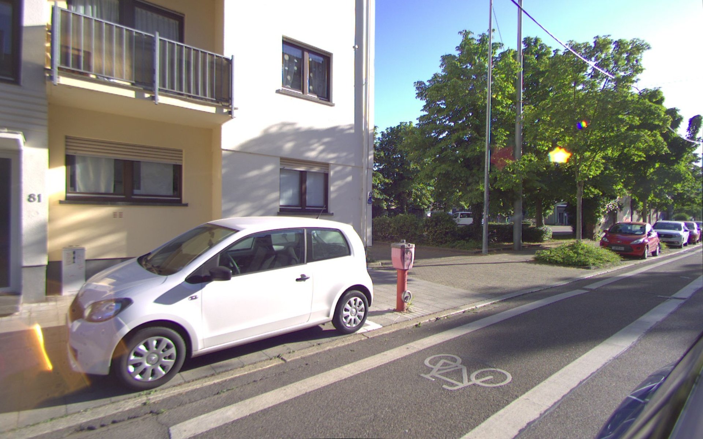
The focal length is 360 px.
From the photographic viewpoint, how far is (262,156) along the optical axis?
8.15 metres

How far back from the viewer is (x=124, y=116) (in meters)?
6.91

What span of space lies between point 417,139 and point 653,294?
999 centimetres

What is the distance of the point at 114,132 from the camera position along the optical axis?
6833 millimetres

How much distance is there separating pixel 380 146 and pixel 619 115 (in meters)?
29.4

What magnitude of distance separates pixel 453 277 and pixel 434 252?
4.88 metres

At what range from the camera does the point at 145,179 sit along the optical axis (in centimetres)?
735

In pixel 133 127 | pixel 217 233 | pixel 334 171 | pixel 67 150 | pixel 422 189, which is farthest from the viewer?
pixel 422 189

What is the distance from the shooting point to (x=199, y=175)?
7.83m

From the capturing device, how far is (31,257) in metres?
5.67

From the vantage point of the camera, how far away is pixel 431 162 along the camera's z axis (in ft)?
49.3

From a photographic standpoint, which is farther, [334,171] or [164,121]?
[334,171]

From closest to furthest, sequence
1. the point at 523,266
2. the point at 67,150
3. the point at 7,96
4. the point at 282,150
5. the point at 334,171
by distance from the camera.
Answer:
1. the point at 7,96
2. the point at 67,150
3. the point at 282,150
4. the point at 334,171
5. the point at 523,266

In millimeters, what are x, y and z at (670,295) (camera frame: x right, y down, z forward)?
(6433, 1531, 7212)

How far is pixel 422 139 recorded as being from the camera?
15.5 m

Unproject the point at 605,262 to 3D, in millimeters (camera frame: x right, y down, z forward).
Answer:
(8681, 1523, 12211)

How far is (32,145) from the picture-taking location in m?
5.65

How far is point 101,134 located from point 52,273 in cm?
251

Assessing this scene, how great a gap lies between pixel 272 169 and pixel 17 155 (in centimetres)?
434

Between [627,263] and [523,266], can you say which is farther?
[627,263]

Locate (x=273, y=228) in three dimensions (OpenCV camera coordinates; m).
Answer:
(-0.83, 0.15, 4.13)

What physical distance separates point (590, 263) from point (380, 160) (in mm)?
26857

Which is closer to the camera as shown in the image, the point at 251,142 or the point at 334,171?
the point at 251,142
